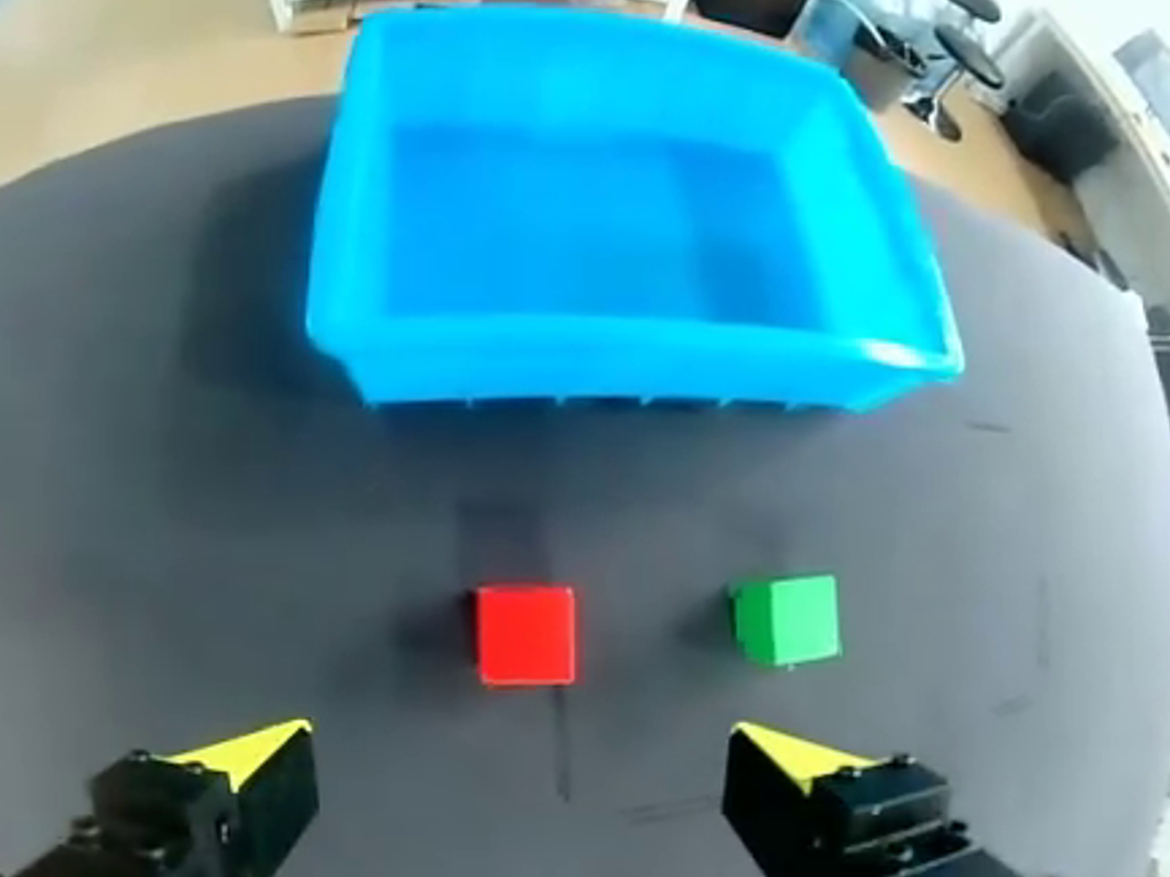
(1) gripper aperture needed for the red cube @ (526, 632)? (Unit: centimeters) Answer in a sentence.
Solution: A gripper closing on the red cube @ (526, 632) needs an opening of about 3.2 cm.
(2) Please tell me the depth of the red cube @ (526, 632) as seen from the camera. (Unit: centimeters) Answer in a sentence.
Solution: From the lens, the red cube @ (526, 632) is about 17.5 cm away.
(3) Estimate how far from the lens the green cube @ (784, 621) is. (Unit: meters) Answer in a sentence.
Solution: The range from the camera to the green cube @ (784, 621) is 0.184 m.
